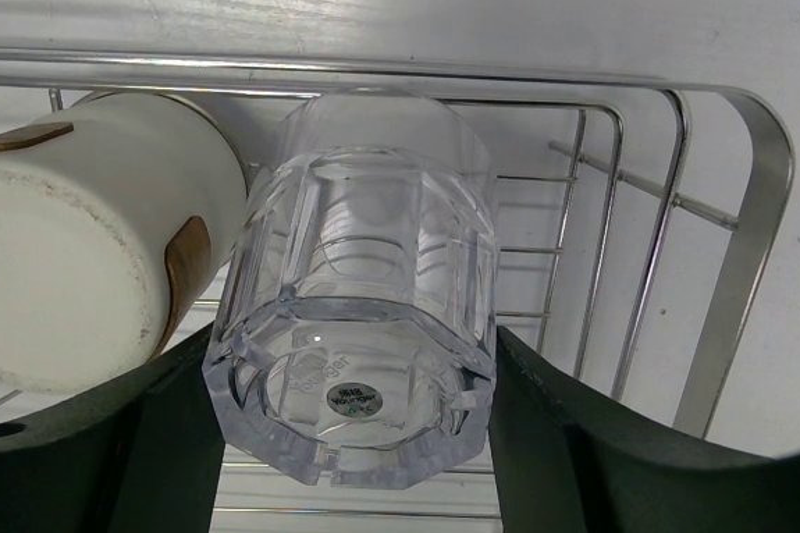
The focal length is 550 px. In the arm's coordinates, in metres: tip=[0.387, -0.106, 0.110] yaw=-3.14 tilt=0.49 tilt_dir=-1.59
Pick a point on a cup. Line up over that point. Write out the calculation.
Cup: at (349, 363)
Spot straight below the gripper: (361, 334)
Gap right in the picture ≈ -0.001 m
Gap up in the picture ≈ 0.012 m, after correcting for the viewing angle (in raw pixels, the point is below the landing spot)
Picture right, in the arm's axes = (cos(yaw), sin(yaw)) = (cos(-3.14), sin(-3.14)) = (-1.000, -0.002)
Picture up, in the arm's axes = (-sin(yaw), cos(yaw)) = (0.002, -1.000)
Move = gap right × picture right + gap up × picture up = -0.001 × (-1.000, -0.002) + 0.012 × (0.002, -1.000) = (0.001, -0.012) m
Target = tip + move = (0.387, -0.106) + (0.001, -0.012) = (0.388, -0.118) m
Length of the move = √(0.001² + (-0.012)²) = 0.012 m
Lined up to begin with (within 0.02 m)? 0.012 < 0.02, so yes
